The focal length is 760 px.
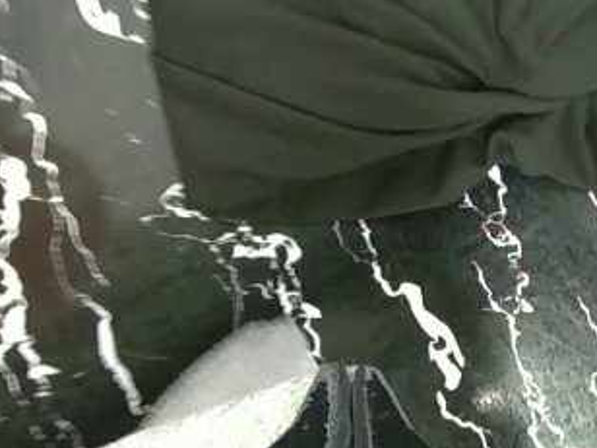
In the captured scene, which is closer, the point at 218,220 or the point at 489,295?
the point at 489,295

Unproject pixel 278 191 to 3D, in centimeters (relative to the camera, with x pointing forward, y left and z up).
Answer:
(33.7, 0.8, 1.4)

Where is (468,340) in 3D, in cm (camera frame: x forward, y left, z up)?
(33.4, -7.6, -5.2)

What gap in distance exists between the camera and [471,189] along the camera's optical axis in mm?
339

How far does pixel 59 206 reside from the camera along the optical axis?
0.38 metres

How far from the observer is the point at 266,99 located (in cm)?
31.7

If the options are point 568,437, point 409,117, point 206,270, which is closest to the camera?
point 409,117

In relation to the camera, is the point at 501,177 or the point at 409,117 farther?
the point at 501,177

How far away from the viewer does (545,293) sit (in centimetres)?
32.9

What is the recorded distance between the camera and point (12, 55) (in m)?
0.39

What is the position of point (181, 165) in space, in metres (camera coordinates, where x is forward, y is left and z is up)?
(0.346, 0.052, 0.025)

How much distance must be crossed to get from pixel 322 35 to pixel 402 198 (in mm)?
78

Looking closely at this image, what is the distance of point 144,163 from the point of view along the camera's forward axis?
37.0 cm

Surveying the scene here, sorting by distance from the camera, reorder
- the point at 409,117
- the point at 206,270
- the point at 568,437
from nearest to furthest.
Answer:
the point at 409,117
the point at 568,437
the point at 206,270

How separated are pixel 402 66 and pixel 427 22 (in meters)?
0.02

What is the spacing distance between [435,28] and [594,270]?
126mm

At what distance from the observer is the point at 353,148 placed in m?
0.31

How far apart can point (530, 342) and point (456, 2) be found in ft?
0.48

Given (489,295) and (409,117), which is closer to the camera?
(409,117)

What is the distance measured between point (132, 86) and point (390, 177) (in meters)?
0.13

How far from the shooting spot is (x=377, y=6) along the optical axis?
0.980ft

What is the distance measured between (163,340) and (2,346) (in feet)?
0.27

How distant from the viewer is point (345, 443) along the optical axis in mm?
103
